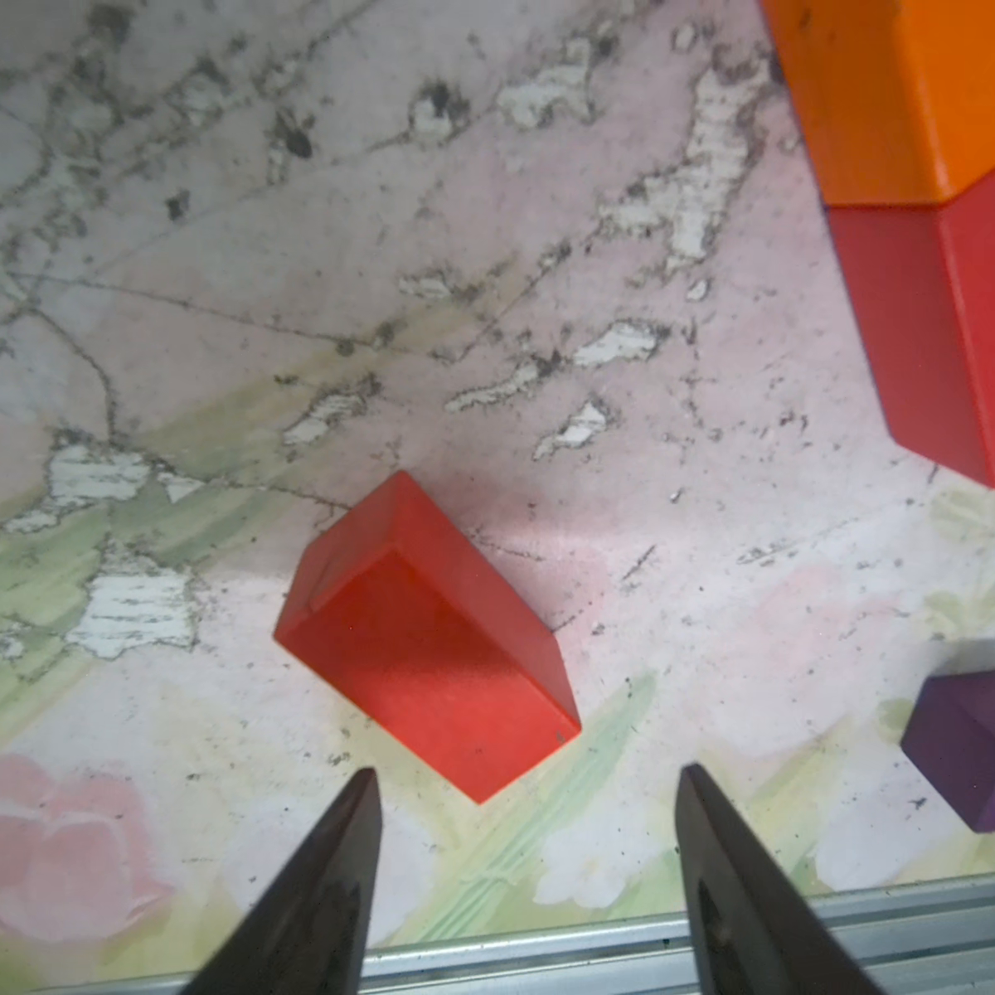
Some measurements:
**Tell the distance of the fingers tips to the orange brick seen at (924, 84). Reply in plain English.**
The separation between the fingertips and the orange brick seen at (924, 84) measures 4.7 in.

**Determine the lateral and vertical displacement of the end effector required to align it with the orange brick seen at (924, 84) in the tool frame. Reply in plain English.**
In the gripper's frame, pointing the fingers straight at the orange brick seen at (924, 84) calls for a shift of 2.2 in to the right and 3.9 in up.

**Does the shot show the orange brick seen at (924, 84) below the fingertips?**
No.

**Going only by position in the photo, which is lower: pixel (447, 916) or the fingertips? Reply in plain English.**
Pixel (447, 916) is lower in the photo.

